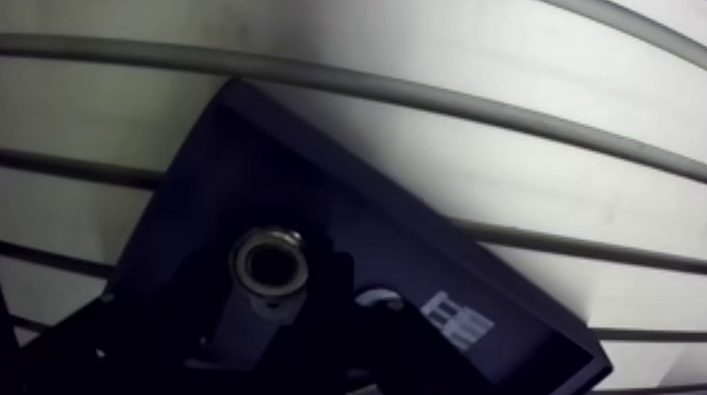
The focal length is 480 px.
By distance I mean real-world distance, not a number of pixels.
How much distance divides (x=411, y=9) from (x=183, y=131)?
9.3 cm

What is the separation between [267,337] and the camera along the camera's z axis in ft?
0.678

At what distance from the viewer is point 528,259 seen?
7.94 inches

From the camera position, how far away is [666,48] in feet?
0.529

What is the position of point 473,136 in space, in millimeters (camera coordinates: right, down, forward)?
(44, -23, 174)

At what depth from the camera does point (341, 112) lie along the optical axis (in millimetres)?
169

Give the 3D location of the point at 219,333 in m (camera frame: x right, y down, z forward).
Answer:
(-0.060, 0.061, 0.206)

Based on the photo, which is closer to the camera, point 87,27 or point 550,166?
point 87,27

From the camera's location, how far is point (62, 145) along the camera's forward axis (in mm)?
169

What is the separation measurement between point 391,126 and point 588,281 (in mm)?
124

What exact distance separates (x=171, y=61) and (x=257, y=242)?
0.074 metres

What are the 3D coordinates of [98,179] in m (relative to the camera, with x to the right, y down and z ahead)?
(-0.105, -0.008, 0.180)

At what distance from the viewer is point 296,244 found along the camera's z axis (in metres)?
0.173

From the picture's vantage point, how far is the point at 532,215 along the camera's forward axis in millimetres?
190

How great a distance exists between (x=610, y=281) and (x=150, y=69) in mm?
223

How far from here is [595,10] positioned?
15.7 centimetres

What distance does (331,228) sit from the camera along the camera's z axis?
184 mm

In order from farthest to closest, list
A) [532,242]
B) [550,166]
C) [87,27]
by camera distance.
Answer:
1. [532,242]
2. [550,166]
3. [87,27]

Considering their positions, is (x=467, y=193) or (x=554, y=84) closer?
(x=554, y=84)

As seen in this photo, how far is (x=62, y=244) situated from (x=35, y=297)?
0.044 m

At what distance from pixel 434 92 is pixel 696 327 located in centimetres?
22.3

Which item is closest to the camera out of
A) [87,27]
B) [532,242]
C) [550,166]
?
[87,27]

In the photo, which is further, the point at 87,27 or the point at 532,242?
the point at 532,242
